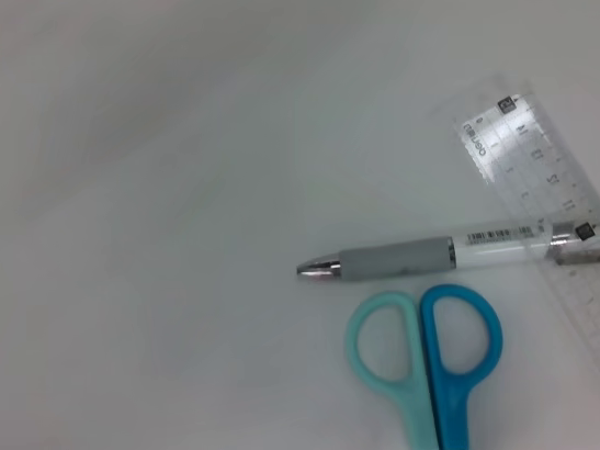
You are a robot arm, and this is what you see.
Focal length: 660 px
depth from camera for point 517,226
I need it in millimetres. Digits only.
230

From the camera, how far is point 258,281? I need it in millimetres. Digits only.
243

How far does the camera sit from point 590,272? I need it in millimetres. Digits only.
225

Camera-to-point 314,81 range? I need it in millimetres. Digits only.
259

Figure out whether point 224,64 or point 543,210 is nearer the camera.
point 543,210

